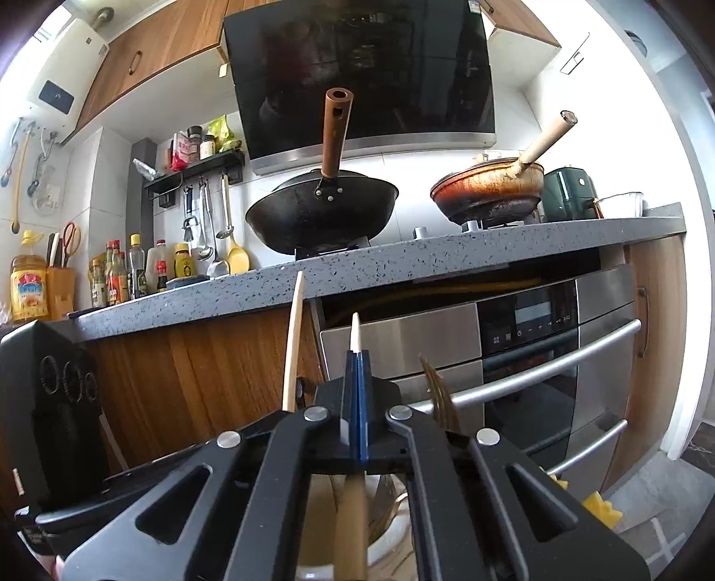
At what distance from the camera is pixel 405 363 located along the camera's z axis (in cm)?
32.8

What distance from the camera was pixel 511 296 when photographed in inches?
12.96

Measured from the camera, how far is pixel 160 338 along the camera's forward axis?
0.324 meters

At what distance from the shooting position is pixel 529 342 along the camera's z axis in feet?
1.083

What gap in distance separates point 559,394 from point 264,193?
997mm

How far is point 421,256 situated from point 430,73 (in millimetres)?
812

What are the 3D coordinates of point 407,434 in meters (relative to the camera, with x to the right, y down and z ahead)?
(0.015, 0.041, 0.072)

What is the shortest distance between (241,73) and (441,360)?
0.956 m

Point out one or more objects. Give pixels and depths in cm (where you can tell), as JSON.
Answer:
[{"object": "grey speckled stone counter", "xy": [402, 257], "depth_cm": 29.6}, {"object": "cream cup", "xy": [389, 549]}]

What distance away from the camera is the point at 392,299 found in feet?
1.297

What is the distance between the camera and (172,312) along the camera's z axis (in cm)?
29.5

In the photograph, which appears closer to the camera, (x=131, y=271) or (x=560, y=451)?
(x=560, y=451)

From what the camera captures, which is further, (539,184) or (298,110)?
(298,110)

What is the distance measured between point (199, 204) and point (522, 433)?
109.1 cm

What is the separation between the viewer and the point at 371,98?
0.731 metres

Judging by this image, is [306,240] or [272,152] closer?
[306,240]

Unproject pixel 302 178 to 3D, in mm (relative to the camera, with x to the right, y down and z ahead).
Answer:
(-100, -223, 500)

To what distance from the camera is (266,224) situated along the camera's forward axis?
0.528 meters
